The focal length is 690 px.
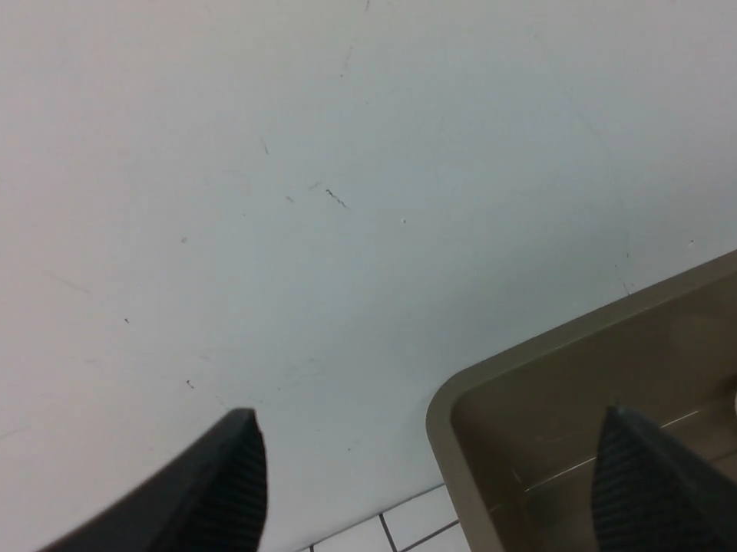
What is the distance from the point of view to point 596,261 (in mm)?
339

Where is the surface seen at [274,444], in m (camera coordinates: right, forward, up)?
(-0.046, 0.343, -0.083)

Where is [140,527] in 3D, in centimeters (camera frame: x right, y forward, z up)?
(-2.6, 8.1, -2.9)

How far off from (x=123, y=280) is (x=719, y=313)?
30.0 centimetres

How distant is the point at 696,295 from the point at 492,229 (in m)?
0.13

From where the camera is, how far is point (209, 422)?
0.32 m

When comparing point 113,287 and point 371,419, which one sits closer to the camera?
point 113,287

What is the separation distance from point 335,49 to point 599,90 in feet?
0.37

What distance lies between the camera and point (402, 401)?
13.95 inches

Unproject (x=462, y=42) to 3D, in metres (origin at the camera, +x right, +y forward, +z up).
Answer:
(0.034, 0.248, 0.084)

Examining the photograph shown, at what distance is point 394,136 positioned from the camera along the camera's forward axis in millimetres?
262

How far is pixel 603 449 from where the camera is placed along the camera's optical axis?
4.29 inches

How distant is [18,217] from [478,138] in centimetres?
16.6

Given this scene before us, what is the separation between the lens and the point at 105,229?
250 mm

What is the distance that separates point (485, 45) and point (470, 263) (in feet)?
0.33

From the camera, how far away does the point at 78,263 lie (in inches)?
10.02

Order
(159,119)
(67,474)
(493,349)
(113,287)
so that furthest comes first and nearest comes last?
(493,349) > (67,474) > (113,287) > (159,119)

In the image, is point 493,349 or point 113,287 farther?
point 493,349

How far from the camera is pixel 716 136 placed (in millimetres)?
315

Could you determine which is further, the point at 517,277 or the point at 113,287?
the point at 517,277

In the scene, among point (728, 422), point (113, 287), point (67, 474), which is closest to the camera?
point (113, 287)

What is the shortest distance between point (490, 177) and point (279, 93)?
9.6 cm

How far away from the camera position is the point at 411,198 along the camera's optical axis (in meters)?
0.28
